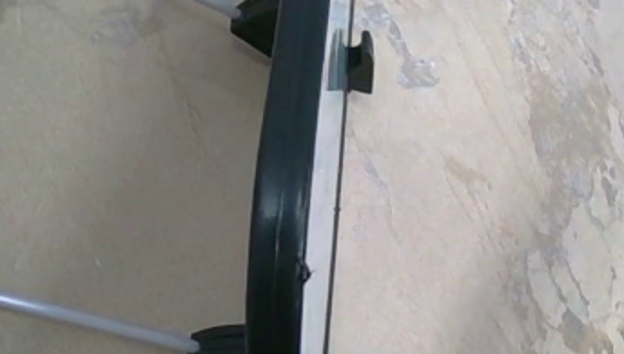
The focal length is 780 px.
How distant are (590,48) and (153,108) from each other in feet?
1.240

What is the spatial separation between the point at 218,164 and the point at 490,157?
7.22 inches

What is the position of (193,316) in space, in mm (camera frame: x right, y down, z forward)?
(-44, 52, 288)

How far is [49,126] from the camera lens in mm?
290

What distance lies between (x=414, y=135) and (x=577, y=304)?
138mm

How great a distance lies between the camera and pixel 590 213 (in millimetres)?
483

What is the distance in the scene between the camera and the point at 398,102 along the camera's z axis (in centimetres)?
41.8

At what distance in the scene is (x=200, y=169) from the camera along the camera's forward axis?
321mm

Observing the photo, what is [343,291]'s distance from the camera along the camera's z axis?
33.6 cm

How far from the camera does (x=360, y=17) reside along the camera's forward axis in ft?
1.407

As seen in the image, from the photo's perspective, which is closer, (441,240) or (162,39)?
(162,39)

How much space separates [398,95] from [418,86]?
0.064 feet

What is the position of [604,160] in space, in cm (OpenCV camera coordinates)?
(19.8, -1.1, 52.2)

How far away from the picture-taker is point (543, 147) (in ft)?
1.581

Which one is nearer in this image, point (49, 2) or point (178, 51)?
point (49, 2)

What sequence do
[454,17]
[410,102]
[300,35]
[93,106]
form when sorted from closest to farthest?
[300,35], [93,106], [410,102], [454,17]

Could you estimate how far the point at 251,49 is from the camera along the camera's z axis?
0.368 metres

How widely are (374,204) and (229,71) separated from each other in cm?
9.0

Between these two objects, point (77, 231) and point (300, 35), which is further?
point (77, 231)

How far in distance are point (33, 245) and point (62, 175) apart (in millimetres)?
30

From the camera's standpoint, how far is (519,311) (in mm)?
401

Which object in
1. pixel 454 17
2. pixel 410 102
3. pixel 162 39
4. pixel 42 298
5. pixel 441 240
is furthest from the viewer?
pixel 454 17

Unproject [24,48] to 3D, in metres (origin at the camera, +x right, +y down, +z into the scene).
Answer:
(-0.105, -0.046, 0.299)
